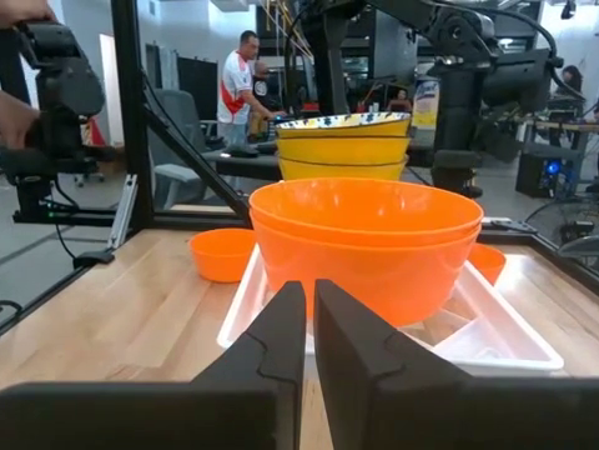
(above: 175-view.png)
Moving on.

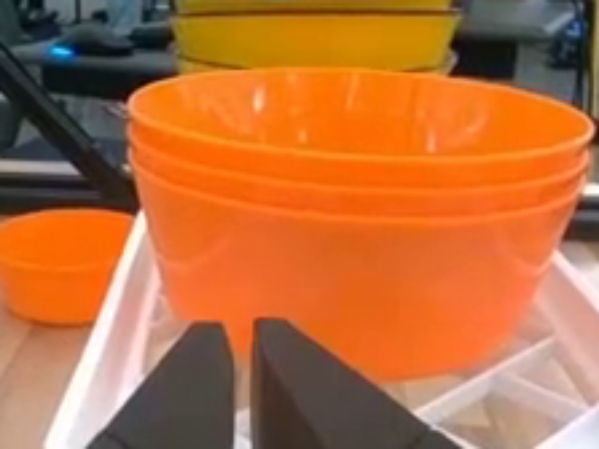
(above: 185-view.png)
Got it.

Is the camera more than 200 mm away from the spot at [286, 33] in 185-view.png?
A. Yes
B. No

A. Yes

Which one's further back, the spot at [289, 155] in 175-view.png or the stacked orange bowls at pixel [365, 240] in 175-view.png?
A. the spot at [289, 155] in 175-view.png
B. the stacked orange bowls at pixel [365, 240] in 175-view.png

A. the spot at [289, 155] in 175-view.png

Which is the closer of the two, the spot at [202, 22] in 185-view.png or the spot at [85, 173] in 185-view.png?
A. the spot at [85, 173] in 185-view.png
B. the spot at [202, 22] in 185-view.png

B. the spot at [202, 22] in 185-view.png

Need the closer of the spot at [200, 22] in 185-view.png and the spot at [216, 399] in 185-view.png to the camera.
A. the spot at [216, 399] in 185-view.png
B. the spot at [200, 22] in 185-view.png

A. the spot at [216, 399] in 185-view.png

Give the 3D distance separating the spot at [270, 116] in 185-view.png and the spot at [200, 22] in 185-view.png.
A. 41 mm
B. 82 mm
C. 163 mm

B. 82 mm

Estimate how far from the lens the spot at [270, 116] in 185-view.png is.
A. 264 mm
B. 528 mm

A. 264 mm

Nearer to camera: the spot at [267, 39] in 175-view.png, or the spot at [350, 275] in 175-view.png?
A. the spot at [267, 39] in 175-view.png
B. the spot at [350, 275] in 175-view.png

B. the spot at [350, 275] in 175-view.png

